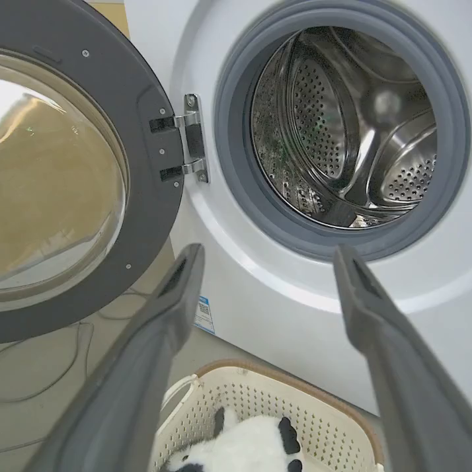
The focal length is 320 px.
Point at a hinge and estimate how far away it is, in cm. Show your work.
Pixel: (188, 121)
Opposite edges: (184, 95), (194, 173)
Size in the image = √((194 − 184)² + (173 − 95)²) = 79 px
Physical size ≈ 11.9 cm
Distance from the camera = focal length × physical size / size in the image = 320 × 11.9 / 79 = 48.2 cm
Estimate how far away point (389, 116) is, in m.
0.70
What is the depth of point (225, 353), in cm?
73.6
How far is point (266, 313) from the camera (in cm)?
60.1
